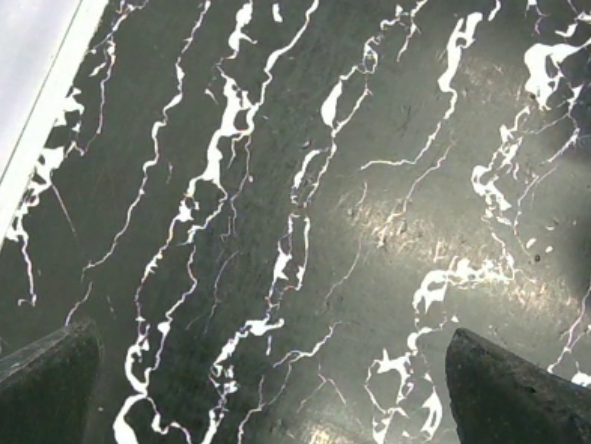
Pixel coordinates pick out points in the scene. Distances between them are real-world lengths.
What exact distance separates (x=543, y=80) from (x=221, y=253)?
221 mm

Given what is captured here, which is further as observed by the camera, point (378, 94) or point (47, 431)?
point (378, 94)

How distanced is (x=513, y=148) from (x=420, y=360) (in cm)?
14.0

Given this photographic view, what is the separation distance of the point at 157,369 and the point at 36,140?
156 mm

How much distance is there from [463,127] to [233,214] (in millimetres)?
148

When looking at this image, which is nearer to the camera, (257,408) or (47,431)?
(47,431)

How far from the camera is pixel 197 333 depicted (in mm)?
348

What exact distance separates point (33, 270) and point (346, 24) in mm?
240

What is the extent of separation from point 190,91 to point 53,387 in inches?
10.49

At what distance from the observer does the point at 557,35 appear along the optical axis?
369 millimetres

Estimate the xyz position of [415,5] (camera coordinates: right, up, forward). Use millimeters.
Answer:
(72, 130, 367)

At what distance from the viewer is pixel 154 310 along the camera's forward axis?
349mm

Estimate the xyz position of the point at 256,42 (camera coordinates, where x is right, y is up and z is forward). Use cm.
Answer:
(-2.4, 10.7, 36.2)

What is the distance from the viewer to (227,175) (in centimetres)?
35.6

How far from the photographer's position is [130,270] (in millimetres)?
350

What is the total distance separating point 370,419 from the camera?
34.8cm

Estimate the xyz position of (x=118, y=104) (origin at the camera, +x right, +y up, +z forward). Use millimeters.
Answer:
(-107, 70, 357)

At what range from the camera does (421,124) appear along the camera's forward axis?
1.188 ft

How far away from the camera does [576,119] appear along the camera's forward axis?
0.365m

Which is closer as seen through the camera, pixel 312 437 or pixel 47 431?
pixel 47 431

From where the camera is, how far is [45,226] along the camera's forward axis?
0.350 m
